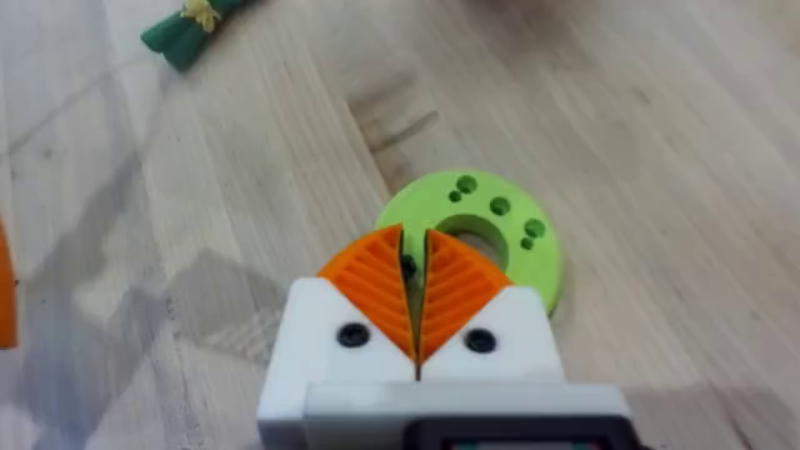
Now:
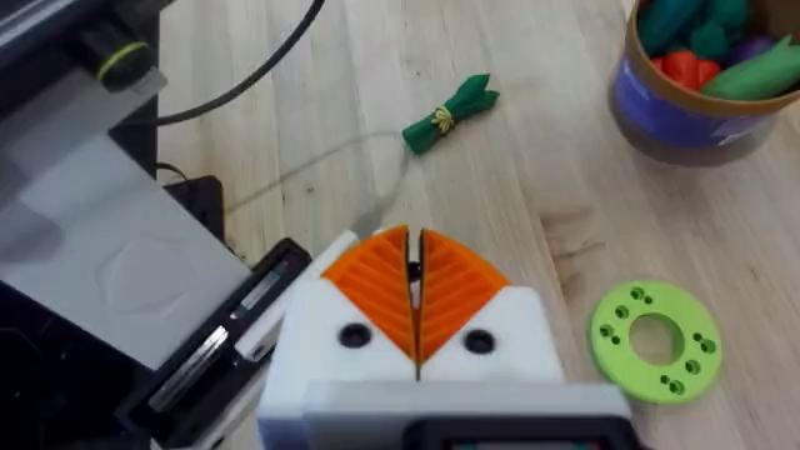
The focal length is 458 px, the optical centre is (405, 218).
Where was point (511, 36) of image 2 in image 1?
out of view
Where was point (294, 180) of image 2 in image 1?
[27, 147]
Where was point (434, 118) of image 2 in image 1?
[184, 10]
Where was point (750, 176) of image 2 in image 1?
out of view
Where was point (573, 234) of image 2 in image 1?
[394, 112]
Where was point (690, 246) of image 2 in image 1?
[551, 85]
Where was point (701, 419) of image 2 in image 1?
[613, 314]
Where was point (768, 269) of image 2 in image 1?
[660, 85]
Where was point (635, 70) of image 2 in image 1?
out of view
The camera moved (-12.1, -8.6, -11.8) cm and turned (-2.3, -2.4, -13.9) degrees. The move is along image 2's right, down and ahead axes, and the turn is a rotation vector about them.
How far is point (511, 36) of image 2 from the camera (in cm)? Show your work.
In image 1: out of view, so can't triangulate
Depth by eye ≈ 46.5 cm
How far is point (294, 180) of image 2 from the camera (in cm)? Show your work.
In image 1: (27, 147)
Lens distortion: small
Corrected for the turn = (27, 147) rotated by (2.3, 2.4, 13.9) degrees = (84, 46)
Parallax in x = 84 - 294 = -210 px
Pixels from centre = 84 - 405 = -321 px
Depth = (focal length × move right - pixels from centre × move ahead) / parallax = (458 × (-12.1) - (-321) × (-11.8)) / (-210) = (-5541.8 - 3787.8) / (-210) = -9329.6 / (-210) = 44.4 cm
